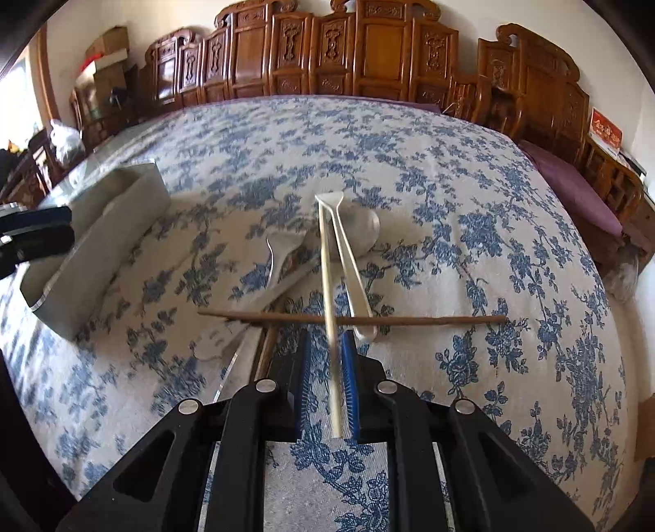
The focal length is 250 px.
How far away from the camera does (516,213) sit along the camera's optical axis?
0.755 feet

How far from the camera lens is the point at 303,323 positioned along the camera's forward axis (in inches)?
6.09

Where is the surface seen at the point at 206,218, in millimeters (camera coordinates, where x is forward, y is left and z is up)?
(224, 117, 57)

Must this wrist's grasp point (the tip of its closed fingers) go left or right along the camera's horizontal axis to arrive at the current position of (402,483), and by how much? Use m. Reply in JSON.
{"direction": "right", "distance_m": 0.016}

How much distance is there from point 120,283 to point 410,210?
0.931 ft

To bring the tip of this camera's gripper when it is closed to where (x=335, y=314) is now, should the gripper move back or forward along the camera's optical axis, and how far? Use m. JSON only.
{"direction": "forward", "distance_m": 0.018}

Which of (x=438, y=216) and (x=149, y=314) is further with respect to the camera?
(x=438, y=216)

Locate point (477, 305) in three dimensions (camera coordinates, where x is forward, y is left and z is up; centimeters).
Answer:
(15.9, -11.0, -2.1)

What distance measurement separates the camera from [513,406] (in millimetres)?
111

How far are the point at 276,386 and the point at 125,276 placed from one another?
205 mm

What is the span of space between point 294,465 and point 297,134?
41.0cm

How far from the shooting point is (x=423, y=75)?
2.692ft

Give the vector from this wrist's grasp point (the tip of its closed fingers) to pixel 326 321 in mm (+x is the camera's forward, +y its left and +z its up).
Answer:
(15, 1, 10)

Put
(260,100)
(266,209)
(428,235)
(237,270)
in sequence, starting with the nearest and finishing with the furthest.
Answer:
(237,270), (428,235), (266,209), (260,100)

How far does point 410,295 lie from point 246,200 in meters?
0.180

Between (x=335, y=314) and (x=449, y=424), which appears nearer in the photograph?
(x=449, y=424)

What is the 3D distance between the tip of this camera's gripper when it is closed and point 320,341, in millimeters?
19

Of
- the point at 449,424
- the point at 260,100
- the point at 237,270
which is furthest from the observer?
the point at 260,100

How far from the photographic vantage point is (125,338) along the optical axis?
0.473ft

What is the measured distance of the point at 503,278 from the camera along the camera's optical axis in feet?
0.568

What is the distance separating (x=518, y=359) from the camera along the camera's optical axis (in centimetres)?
13.0

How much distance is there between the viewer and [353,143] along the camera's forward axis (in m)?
0.323

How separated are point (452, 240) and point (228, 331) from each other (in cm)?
19.2

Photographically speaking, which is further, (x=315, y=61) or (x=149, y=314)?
(x=315, y=61)

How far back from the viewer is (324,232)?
184 millimetres

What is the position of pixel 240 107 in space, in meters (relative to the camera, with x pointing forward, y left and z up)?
(0.514, 0.220, 0.432)

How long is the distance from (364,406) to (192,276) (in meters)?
0.166
